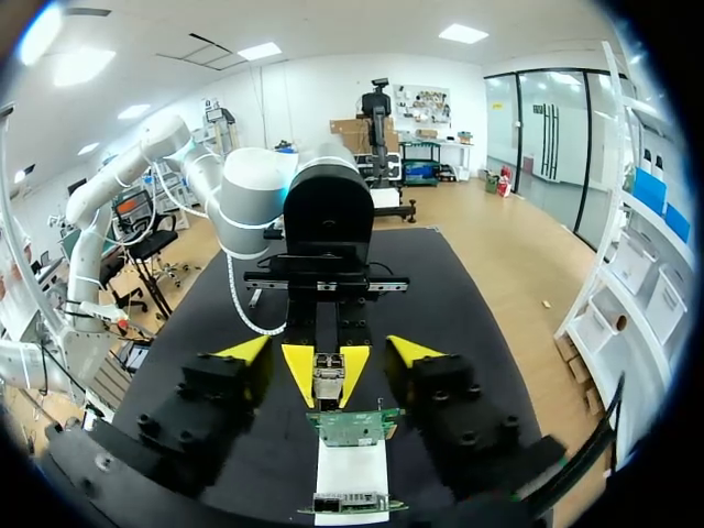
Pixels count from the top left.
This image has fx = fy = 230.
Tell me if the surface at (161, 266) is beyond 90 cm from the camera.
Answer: yep
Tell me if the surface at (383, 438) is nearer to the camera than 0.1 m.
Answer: nope
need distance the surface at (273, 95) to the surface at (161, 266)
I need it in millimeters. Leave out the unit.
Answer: 2957
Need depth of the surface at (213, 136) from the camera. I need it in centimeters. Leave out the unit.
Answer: 302.1
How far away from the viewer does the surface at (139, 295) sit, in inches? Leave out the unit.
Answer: 68.1
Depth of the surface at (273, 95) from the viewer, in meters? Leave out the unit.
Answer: 2.924
